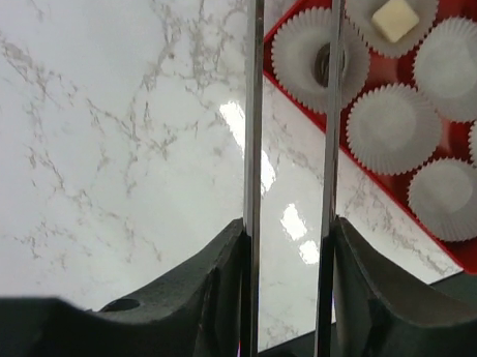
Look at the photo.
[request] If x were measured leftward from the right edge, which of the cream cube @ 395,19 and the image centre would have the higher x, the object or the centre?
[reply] the centre
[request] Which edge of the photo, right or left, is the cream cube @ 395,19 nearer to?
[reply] right
